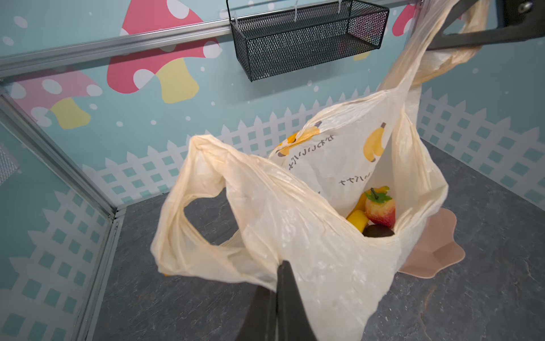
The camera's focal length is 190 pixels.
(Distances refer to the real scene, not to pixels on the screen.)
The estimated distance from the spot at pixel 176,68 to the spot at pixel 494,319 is 869 millimetres.
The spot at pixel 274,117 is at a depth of 711 millimetres.
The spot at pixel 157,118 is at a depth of 569 millimetres.
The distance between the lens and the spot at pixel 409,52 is 191 millimetres.
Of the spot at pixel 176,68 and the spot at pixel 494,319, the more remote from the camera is the spot at pixel 176,68.
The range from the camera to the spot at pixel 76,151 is 541 millimetres.
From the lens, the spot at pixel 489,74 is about 558 millimetres away.
